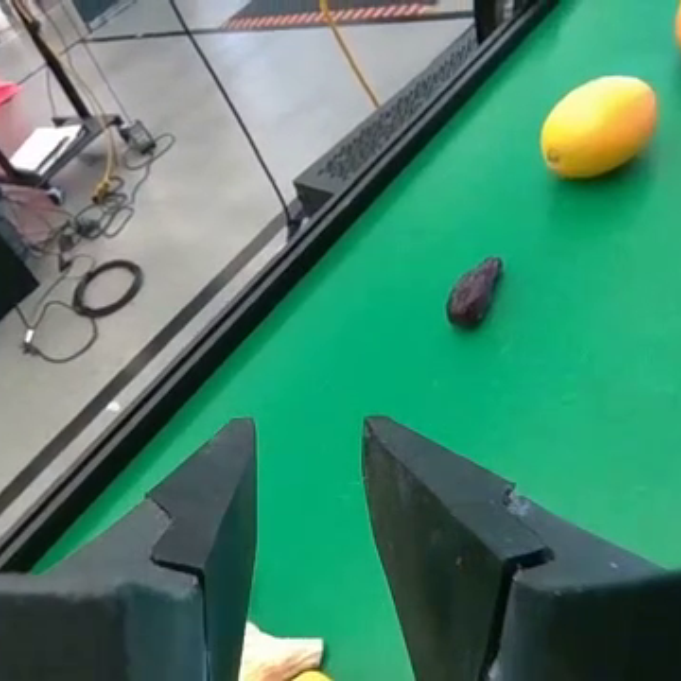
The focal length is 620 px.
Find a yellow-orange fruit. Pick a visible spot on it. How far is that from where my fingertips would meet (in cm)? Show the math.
Where the fingertips would meet: pixel (306, 454), depth ~ 11.0 cm
Yellow-orange fruit: pixel (598, 123), depth ~ 38.3 cm
Forward = object depth - fingertip depth = 38.3 - 11.0 = 27.3 cm
Right of the fingertips ~ 21.0 cm
Down from the fingertips ~ -16.0 cm
Straight-line distance = sqrt(forward**2 + right**2 + down**2) = sqrt(27.3**2 + 21.0**2 + (-16.0)**2) = 38.0 cm
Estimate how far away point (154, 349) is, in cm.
188.7
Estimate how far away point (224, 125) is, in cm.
279.0
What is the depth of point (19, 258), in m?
2.381
